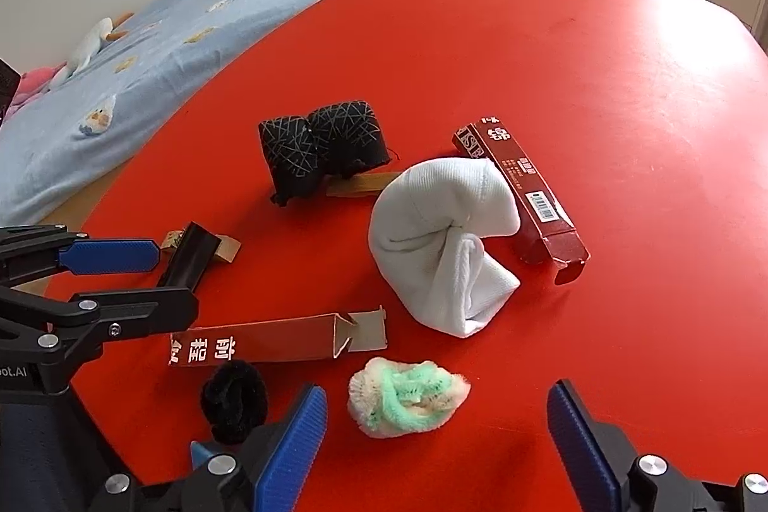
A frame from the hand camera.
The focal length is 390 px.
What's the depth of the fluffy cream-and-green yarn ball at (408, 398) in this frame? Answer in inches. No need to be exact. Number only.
5
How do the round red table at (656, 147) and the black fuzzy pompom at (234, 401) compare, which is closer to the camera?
black fuzzy pompom
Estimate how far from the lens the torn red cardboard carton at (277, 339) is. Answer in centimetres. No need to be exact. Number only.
13
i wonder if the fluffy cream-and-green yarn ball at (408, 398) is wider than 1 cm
Yes
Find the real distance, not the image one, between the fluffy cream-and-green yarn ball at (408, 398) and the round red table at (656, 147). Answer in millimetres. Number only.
191
